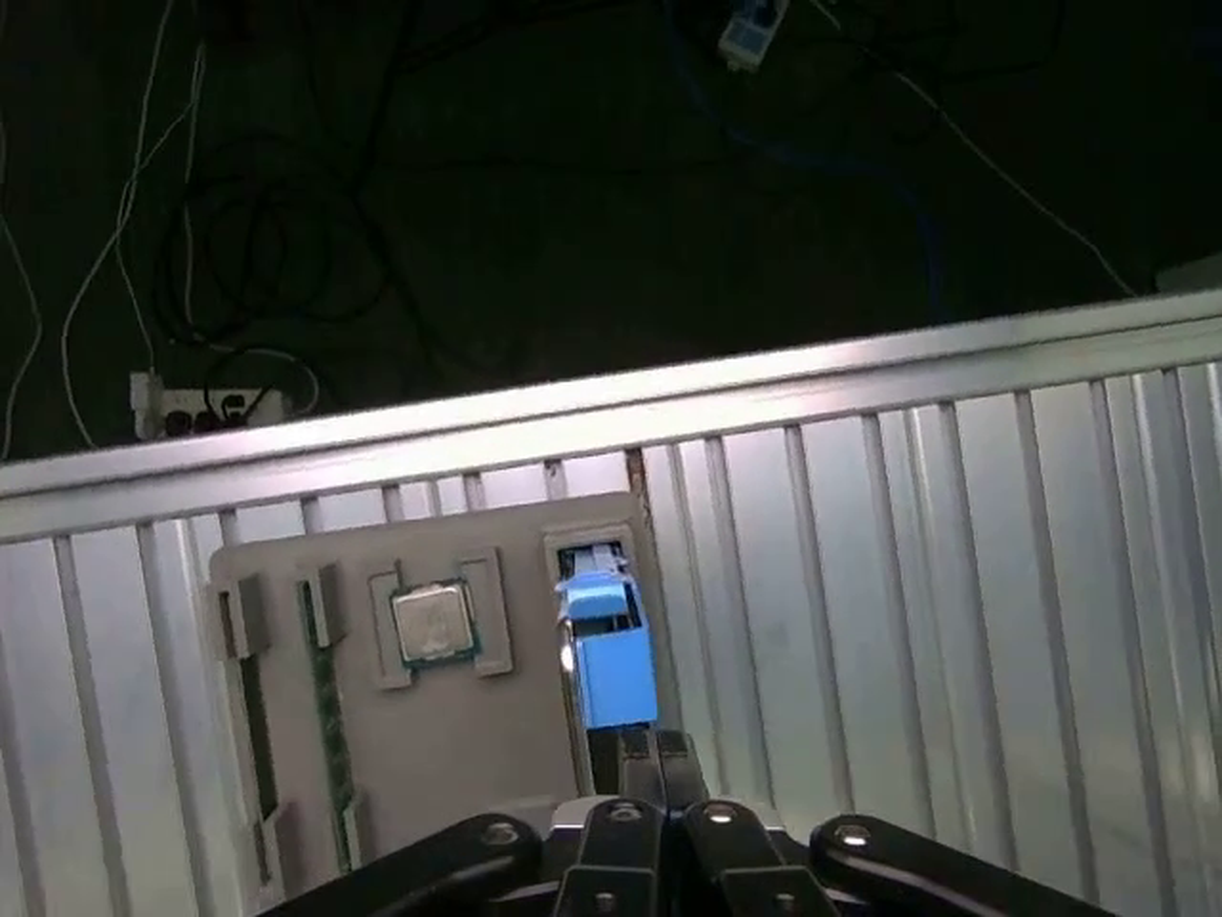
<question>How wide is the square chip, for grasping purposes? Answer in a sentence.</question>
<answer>The square chip has a width of 3 cm.</answer>
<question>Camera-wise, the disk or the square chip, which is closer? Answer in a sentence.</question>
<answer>Depth-wise, of the disk and the square chip, the nearer is the disk.</answer>
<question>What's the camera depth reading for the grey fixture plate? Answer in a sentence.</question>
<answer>The range from the camera to the grey fixture plate is 36 cm.</answer>
